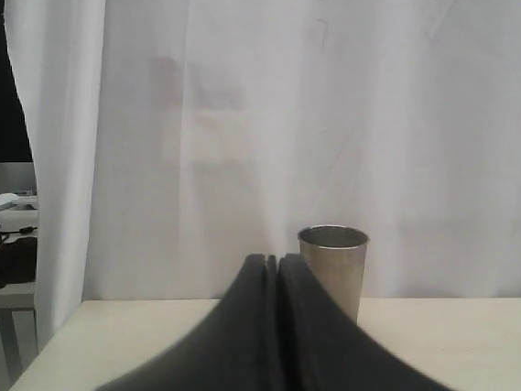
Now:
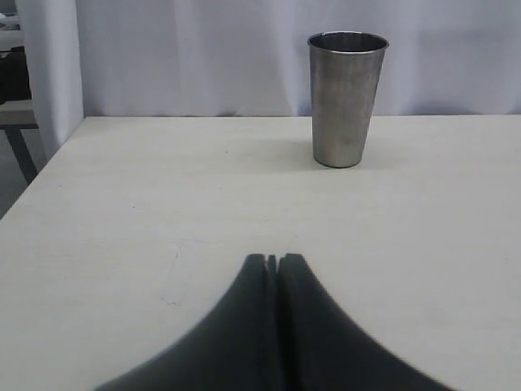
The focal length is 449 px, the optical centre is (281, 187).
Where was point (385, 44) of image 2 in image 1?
[367, 239]
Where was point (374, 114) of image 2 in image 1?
[363, 297]
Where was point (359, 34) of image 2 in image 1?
[343, 228]
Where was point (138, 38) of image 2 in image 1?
[144, 228]
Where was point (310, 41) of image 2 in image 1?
[300, 235]
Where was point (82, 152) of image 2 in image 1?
[75, 340]
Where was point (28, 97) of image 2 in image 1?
[32, 279]
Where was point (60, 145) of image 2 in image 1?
[56, 329]
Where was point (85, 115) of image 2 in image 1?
[83, 300]
